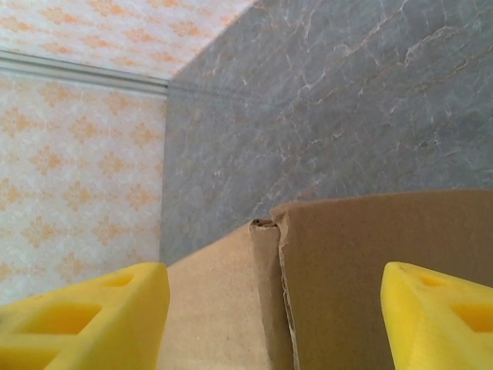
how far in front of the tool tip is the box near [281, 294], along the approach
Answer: Roughly 0.006 m.
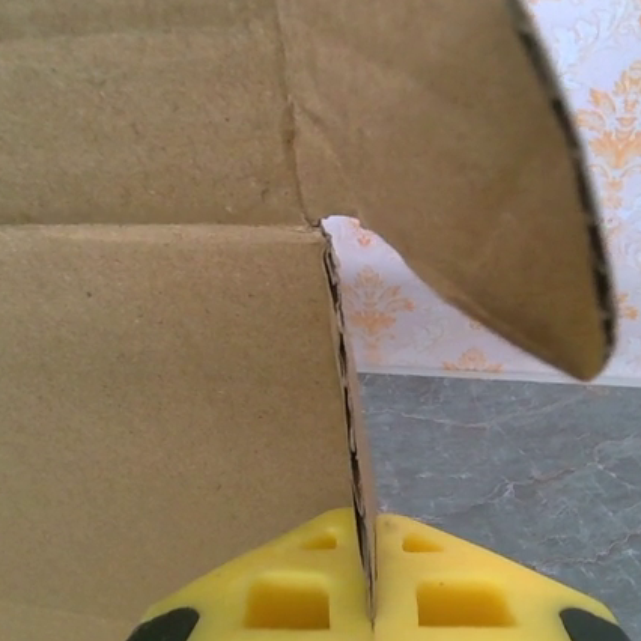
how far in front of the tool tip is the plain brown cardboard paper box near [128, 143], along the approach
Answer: Roughly 0.011 m.
